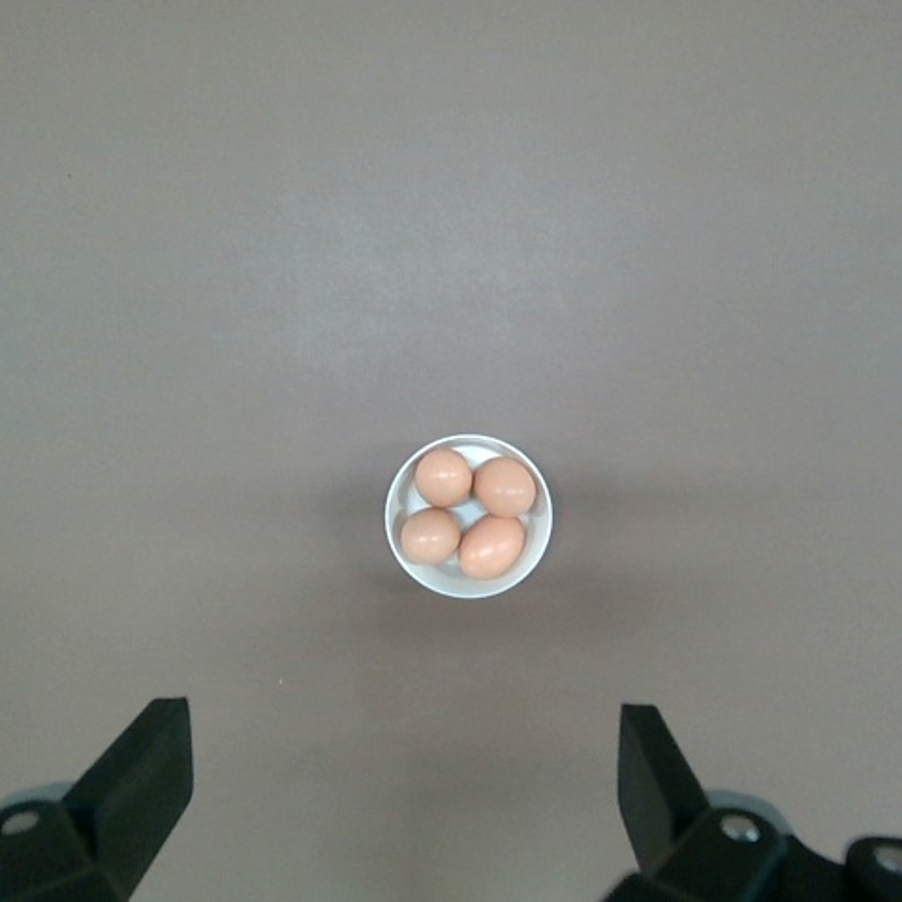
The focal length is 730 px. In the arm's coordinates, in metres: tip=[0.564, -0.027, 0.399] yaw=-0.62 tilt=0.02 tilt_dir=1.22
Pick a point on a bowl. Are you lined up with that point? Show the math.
Bowl: pixel (444, 577)
Spot straight below the gripper: (442, 491)
Error right in the image ≈ 0.000 m
Error up in the image ≈ -0.066 m
Image right, in the arm's axes = (cos(yaw), sin(yaw)) = (cos(-0.62), sin(-0.62)) = (0.814, -0.581)
Image up, in the arm's axes = (-sin(yaw), cos(yaw)) = (0.581, 0.814)
Move = error right × image right + error up × image up = 0.000 × (0.814, -0.581) + (-0.066) × (0.581, 0.814) = (-0.038, -0.054) m
New position = tip + move = (0.564, -0.027) + (-0.038, -0.054) = (0.526, -0.081) m
Length of the move = √((-0.038)² + (-0.054)²) = 0.066 m
Lined up (within 0.02 m)? 0.066 ≥ 0.02, so no
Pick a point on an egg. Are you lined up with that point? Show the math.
Egg: pixel (489, 549)
Spot straight below the gripper: (442, 491)
Error right in the image ≈ 0.032 m
Error up in the image ≈ -0.042 m
Image right, in the arm's axes = (cos(yaw), sin(yaw)) = (cos(-0.62), sin(-0.62)) = (0.814, -0.581)
Image up, in the arm's axes = (-sin(yaw), cos(yaw)) = (0.581, 0.814)
Move = error right × image right + error up × image up = 0.032 × (0.814, -0.581) + (-0.042) × (0.581, 0.814) = (0.002, -0.053) m
New position = tip + move = (0.564, -0.027) + (0.002, -0.053) = (0.566, -0.080) m
Length of the move = √(0.002² + (-0.053)²) = 0.053 m
Lined up (within 0.02 m)? 0.053 ≥ 0.02, so no
